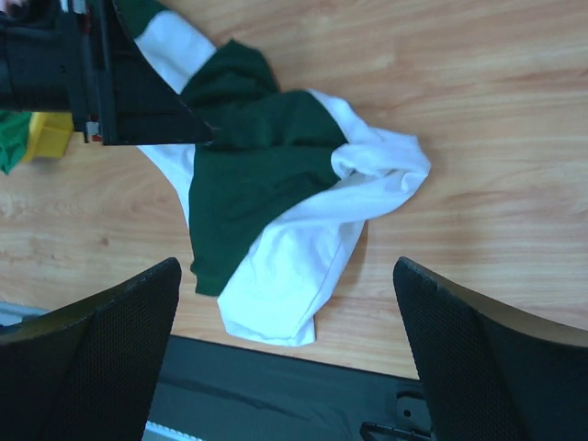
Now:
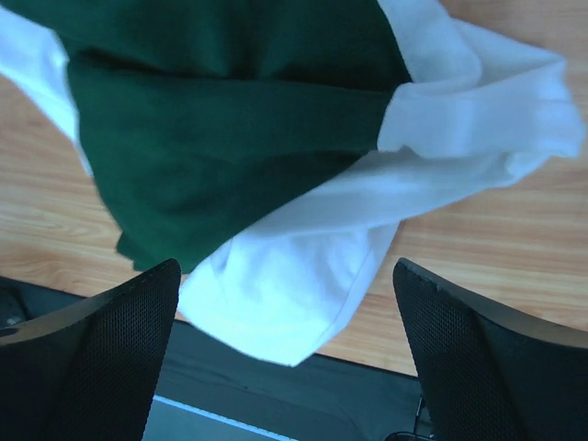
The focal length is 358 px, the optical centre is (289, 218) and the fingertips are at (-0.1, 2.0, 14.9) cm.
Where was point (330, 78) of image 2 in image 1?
[311, 144]
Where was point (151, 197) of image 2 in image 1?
[225, 215]
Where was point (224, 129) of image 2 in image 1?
[265, 167]
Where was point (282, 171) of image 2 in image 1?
[291, 192]
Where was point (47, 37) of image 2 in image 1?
[190, 145]
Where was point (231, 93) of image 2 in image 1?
[269, 150]
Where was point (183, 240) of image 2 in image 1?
[237, 235]
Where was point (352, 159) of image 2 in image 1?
[327, 186]
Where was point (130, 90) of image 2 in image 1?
[226, 157]
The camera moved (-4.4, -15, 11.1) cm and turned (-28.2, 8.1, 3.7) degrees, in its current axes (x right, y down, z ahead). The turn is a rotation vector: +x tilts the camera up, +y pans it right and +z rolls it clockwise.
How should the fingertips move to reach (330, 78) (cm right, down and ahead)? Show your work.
Same point in image 1: (311, 144)
Lens distortion: small
With the camera's turn undone = (311, 144) rotated by (28.2, -8.1, -3.7) degrees = (245, -82)
Shift in y = -82 - 78 = -160 px
Pixels from centre = -82 - 218 = -300 px
Depth = (focal length * move down - pixels from centre * move ahead) / shift = (358 * (-15) - (-300) * 11.1) / (-160) = (-5370 - (-3330)) / (-160) = -2040 / (-160) = 12.8 cm
Right of the camera = (x - centre x) * depth / focal length = (330 - 289) * 12.8 / 358 = 1.5 cm
Down from the camera = (y - centre y) * depth / focal length = (78 - 218) * 12.8 / 358 = -5.0 cm
From the fingertips = (right, down, depth) - fingertips = (1.5, -5.0, 12.8) - (-0.1, 2.0, 14.9) = (1.6, -7.0, -2.1) cm
Between the fingers? no
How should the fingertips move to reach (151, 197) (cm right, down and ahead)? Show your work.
Same point in image 1: (225, 215)
Lens distortion: small
With the camera's turn undone = (225, 215) rotated by (28.2, -8.1, -3.7) degrees = (150, 25)
Shift in y = 25 - 197 = -172 px
Pixels from centre = 25 - 218 = -193 px
Depth = (focal length * move down - pixels from centre * move ahead) / shift = (358 * (-15) - (-193) * 11.1) / (-172) = (-5370 - (-2142.3)) / (-172) = -3227.7 / (-172) = 18.8 cm
Right of the camera: about -7.4 cm
Down from the camera: about -1.2 cm
From the fingertips = (right, down, depth) - fingertips = (-7.4, -1.2, 18.8) - (-0.1, 2.0, 14.9) = (-7.3, -3.2, 3.9) cm
Between the fingers? no
